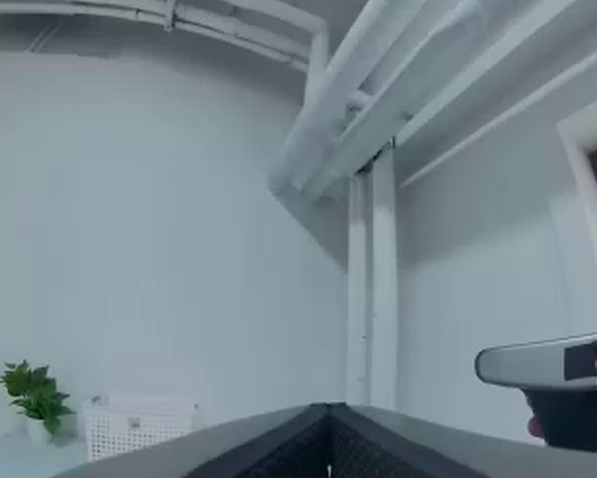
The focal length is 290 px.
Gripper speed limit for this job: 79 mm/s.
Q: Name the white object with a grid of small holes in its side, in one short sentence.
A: It is a basket.
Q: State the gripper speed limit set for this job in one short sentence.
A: The gripper speed limit is 79 mm/s.
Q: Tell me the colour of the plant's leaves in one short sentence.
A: The plant's leaves are green.
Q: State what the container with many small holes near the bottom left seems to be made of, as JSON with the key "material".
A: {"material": "plastic"}
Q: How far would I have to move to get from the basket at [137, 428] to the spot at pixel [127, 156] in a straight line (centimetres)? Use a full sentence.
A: Measured in 3D, the distance from the basket at [137, 428] to the spot at pixel [127, 156] is 120.1 centimeters.
